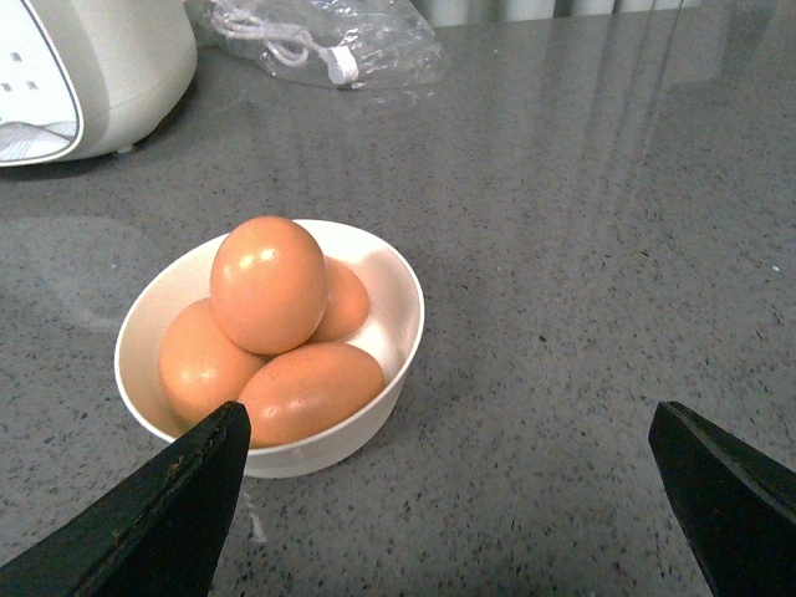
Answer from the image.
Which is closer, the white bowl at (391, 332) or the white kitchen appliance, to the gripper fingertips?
The white bowl.
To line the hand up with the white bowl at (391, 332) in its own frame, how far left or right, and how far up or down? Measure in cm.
1.2 centimetres left / 5.0 centimetres down.
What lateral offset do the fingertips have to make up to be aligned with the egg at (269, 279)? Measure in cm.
5.0 centimetres left.
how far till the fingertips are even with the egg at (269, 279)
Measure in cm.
6.7 centimetres.
